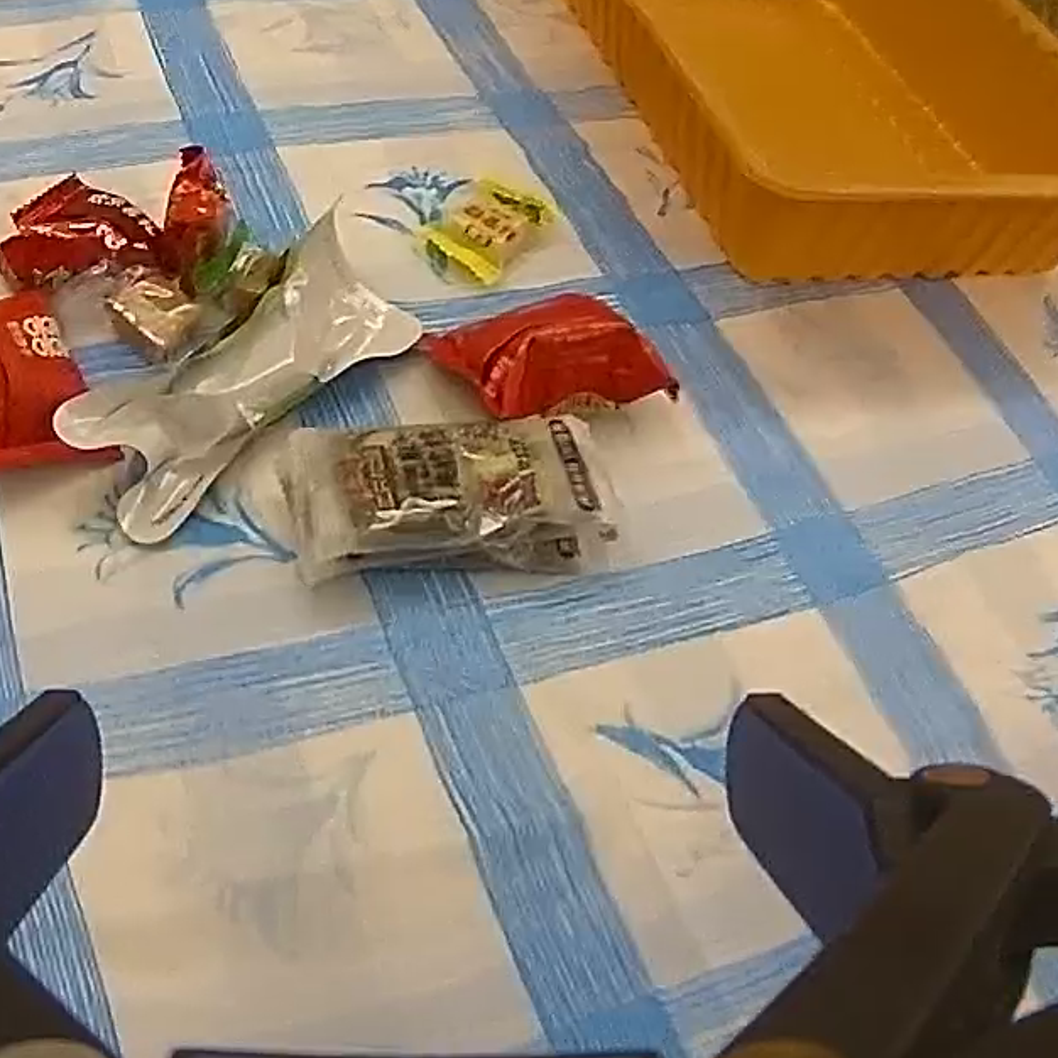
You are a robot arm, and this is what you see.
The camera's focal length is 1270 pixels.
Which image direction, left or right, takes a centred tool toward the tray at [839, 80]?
right
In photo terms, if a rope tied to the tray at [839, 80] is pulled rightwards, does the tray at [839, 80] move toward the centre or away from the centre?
away from the centre
